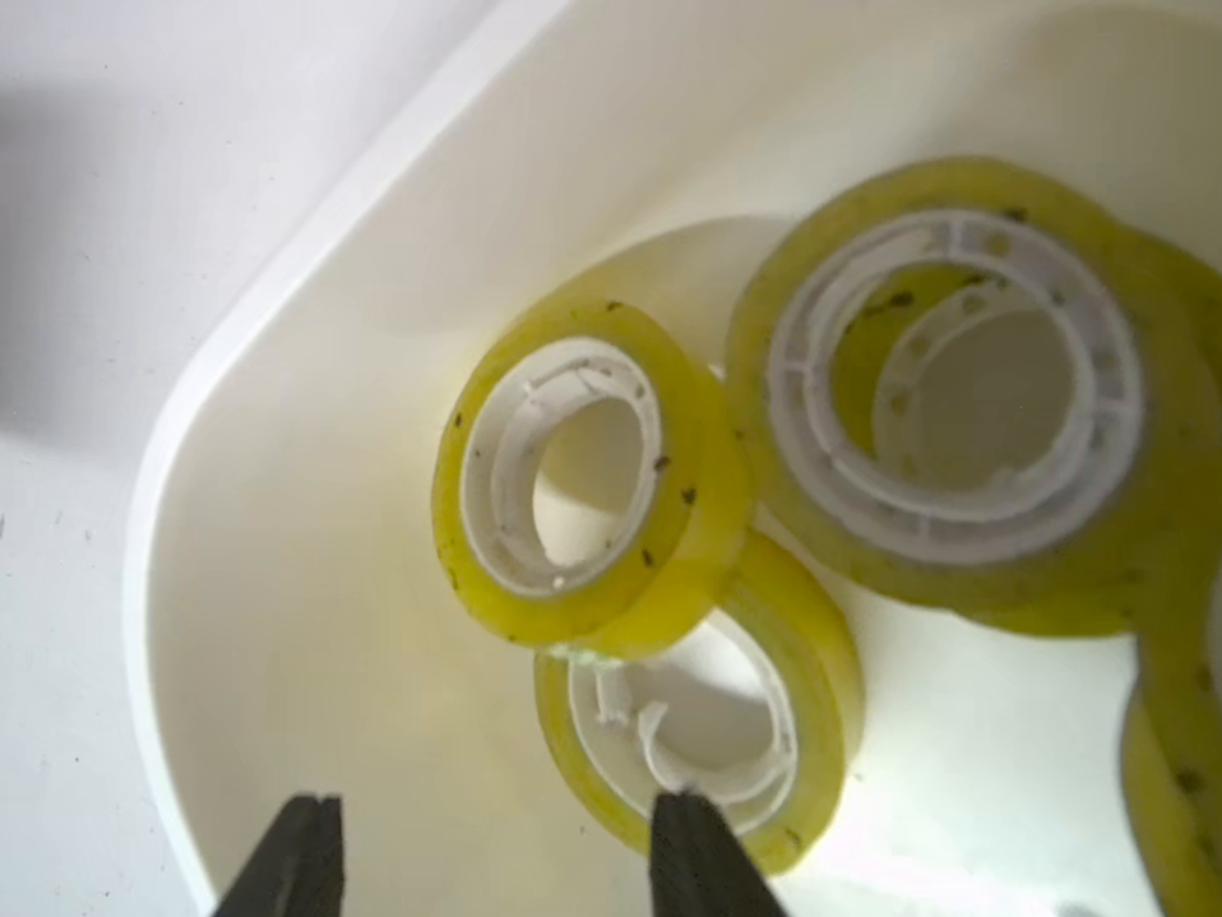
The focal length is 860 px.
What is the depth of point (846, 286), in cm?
10.1
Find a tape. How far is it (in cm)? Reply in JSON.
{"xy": [624, 602], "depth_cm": 11.2}
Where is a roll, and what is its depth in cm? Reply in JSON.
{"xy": [1014, 543], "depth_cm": 9.1}
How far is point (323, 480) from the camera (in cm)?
13.4
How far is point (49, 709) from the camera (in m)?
0.255
